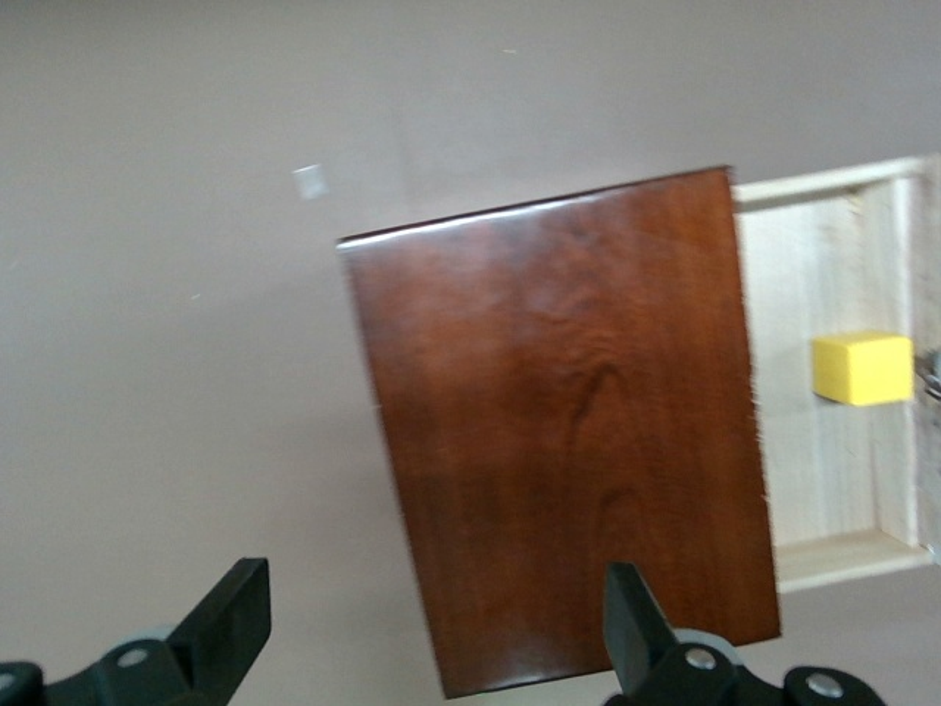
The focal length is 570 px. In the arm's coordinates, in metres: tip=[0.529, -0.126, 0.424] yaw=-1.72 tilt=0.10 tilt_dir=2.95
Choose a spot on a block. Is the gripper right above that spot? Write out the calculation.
Block: at (863, 368)
Going straight down, the gripper lands at: (460, 389)
Offset right in the image: about 0.306 m
Offset up in the image: about -0.004 m
Image right, in the arm's axes = (cos(yaw), sin(yaw)) = (cos(-1.72), sin(-1.72)) = (-0.149, -0.989)
Image up, in the arm's axes = (-sin(yaw), cos(yaw)) = (0.989, -0.149)
Move = offset right * image right + offset up * image up = 0.306 * (-0.149, -0.989) + (-0.004) * (0.989, -0.149) = (-0.050, -0.302) m
Target = tip + move = (0.529, -0.126) + (-0.050, -0.302) = (0.479, -0.428) m
Length of the move = sqrt((-0.050)^2 + (-0.302)^2) = 0.306 m
Lined up (within 0.02 m)? 0.306 >= 0.02, so no
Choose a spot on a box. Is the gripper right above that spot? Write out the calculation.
Box: at (566, 428)
Going straight down, the gripper lands at: (460, 389)
Offset right in the image: about 0.071 m
Offset up in the image: about -0.029 m
Image right, in the arm's axes = (cos(yaw), sin(yaw)) = (cos(-1.72), sin(-1.72)) = (-0.149, -0.989)
Image up, in the arm's axes = (-sin(yaw), cos(yaw)) = (0.989, -0.149)
Move = offset right * image right + offset up * image up = 0.071 * (-0.149, -0.989) + (-0.029) * (0.989, -0.149) = (-0.039, -0.066) m
Target = tip + move = (0.529, -0.126) + (-0.039, -0.066) = (0.490, -0.192) m
Length of the move = sqrt((-0.039)^2 + (-0.066)^2) = 0.077 m
Lined up (within 0.02 m)? 0.077 >= 0.02, so no
